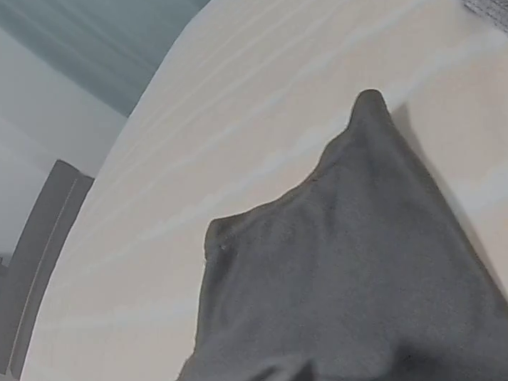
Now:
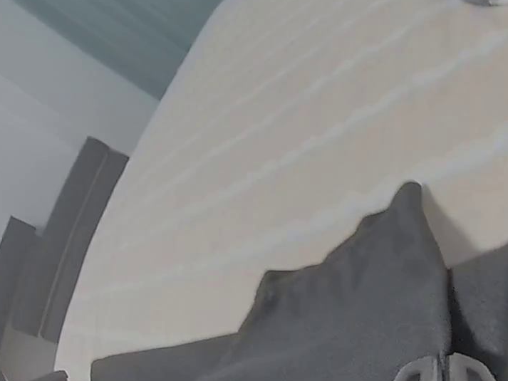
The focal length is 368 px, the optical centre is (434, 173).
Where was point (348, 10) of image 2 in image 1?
[319, 42]
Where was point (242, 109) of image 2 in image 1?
[180, 176]
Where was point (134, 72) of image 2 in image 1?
[104, 91]
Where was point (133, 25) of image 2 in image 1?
[105, 42]
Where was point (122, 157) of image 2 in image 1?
[89, 179]
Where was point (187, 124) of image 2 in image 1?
[131, 175]
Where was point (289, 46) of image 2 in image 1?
[243, 89]
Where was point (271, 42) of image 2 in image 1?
[225, 79]
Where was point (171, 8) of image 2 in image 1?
[144, 25]
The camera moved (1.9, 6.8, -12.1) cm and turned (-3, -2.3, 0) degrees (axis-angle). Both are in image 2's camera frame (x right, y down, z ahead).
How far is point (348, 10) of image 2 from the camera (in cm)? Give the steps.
Same point in image 1: (319, 42)
Lens distortion: too large to triangulate
Depth by eye ≈ 39.1 cm
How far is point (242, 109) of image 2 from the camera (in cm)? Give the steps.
Same point in image 1: (180, 176)
Lens distortion: too large to triangulate
Depth by eye ≈ 43.1 cm
